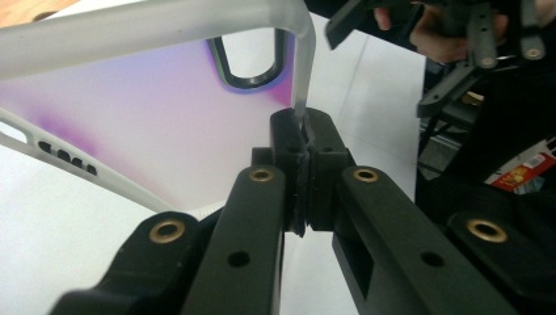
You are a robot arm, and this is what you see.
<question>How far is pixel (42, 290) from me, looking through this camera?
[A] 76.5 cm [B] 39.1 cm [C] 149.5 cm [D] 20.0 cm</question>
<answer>[D]</answer>
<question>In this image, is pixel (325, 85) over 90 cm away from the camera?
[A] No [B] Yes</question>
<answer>[A]</answer>
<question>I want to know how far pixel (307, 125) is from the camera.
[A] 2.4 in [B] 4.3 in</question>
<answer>[B]</answer>
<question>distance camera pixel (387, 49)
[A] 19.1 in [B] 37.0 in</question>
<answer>[A]</answer>
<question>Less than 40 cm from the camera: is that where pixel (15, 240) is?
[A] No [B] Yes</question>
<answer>[B]</answer>
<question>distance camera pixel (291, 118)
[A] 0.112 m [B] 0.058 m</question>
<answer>[A]</answer>
